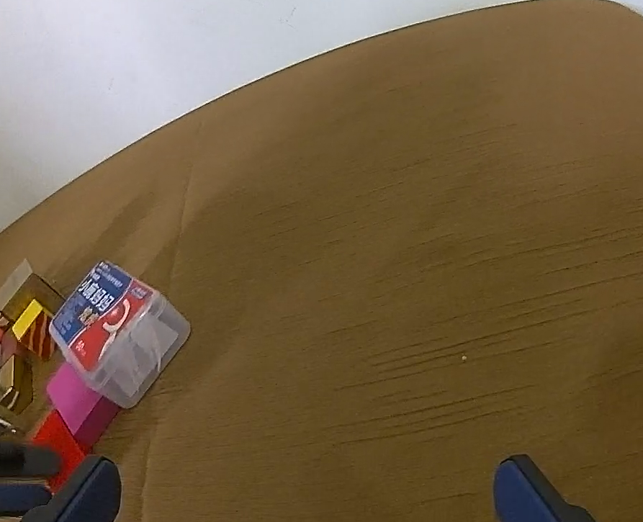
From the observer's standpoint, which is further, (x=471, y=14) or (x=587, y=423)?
(x=471, y=14)

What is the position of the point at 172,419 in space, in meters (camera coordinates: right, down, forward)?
(-0.065, 0.068, 0.176)

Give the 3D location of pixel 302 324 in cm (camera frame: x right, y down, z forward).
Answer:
(-0.8, 2.7, 18.5)

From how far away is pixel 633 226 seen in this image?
0.149m

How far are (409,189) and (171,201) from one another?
18.2cm

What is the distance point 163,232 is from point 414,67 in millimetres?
217

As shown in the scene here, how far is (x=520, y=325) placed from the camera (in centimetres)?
14.4

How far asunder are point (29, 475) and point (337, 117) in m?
0.282

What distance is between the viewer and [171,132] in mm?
422

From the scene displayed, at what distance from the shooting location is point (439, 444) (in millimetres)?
128

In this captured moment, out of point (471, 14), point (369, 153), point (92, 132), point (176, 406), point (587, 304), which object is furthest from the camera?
point (92, 132)

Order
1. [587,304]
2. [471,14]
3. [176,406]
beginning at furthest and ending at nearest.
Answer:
[471,14] > [176,406] > [587,304]

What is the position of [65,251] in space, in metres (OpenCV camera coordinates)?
(-0.231, -0.016, 0.353)

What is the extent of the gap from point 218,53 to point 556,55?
299 millimetres

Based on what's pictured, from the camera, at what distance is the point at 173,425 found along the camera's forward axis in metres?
0.174

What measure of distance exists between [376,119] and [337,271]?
12.4 centimetres

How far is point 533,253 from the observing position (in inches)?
6.34

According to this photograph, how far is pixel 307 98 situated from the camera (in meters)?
0.332

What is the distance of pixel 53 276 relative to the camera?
0.335m

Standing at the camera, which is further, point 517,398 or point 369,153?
point 369,153

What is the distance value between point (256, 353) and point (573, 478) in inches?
5.23

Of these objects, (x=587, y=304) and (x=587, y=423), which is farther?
(x=587, y=304)

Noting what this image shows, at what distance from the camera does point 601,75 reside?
0.720 ft
